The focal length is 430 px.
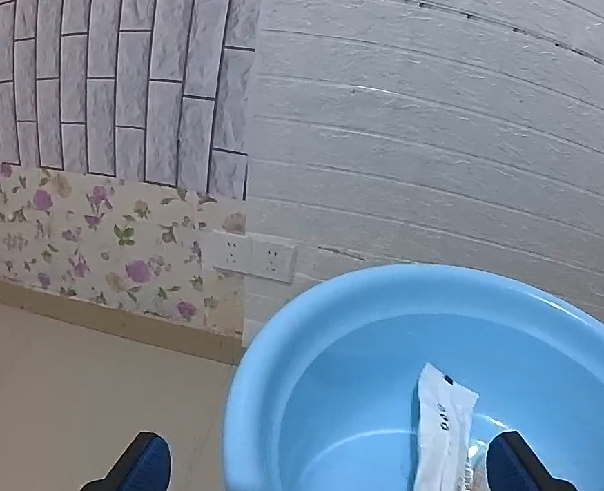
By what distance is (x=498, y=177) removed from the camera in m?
0.679

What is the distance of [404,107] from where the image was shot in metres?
0.663

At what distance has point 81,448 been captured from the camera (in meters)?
0.795

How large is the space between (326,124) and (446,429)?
1.888ft

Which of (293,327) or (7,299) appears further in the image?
(7,299)

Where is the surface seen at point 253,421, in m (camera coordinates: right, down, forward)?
(-0.019, 0.065, 0.148)

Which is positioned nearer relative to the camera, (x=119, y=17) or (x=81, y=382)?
(x=119, y=17)

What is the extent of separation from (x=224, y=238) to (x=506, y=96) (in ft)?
1.943

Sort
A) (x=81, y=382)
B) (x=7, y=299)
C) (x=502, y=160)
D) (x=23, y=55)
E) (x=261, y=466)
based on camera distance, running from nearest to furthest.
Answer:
(x=261, y=466)
(x=502, y=160)
(x=23, y=55)
(x=81, y=382)
(x=7, y=299)

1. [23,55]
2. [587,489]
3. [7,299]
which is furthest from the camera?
[7,299]

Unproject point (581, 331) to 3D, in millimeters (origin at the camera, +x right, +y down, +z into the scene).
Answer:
(182, 50, 230)

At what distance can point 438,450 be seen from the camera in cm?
21.6

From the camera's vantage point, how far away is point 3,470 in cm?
70.1

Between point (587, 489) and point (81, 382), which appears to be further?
point (81, 382)

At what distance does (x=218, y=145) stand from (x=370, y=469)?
0.654 metres

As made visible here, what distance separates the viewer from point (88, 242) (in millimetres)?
935

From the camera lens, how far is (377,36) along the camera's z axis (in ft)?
2.020

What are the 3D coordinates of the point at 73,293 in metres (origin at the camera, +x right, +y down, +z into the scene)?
(-0.621, 0.106, 1.030)

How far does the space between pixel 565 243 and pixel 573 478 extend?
24.14 inches

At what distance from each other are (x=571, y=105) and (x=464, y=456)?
2.073ft

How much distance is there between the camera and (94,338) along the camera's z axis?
1.077 metres

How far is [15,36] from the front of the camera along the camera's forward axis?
2.307 feet

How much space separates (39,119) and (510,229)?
1006mm
